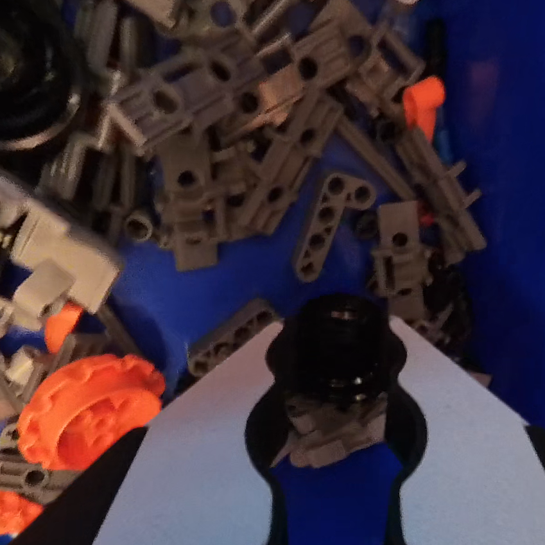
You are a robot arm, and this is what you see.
The spot at column 163, row 483: more than 5 centimetres from the lens or not?
Answer: yes
Depth reading at the spot at column 231, row 93, in centimeters? Number only.
Answer: 12.6
How far off is the spot at column 63, row 380 from whoever took this picture, in centimeters? Number only.
Answer: 14.3
Camera-wise, the spot at column 346, row 413 or the spot at column 104, row 286, which is closer?
Answer: spot at column 104, row 286
